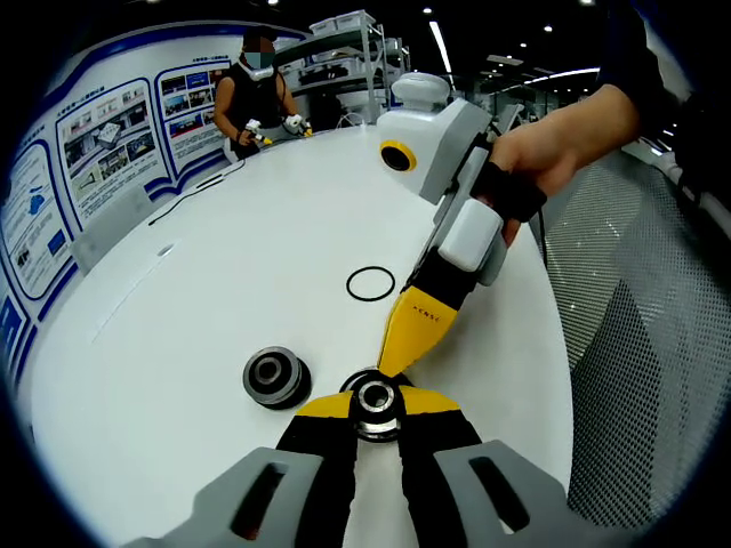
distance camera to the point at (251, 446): 11.1cm
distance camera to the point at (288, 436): 6.3cm
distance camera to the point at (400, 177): 16.7cm
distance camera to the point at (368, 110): 196.3cm
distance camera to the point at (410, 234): 26.9cm
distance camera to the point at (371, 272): 22.6cm
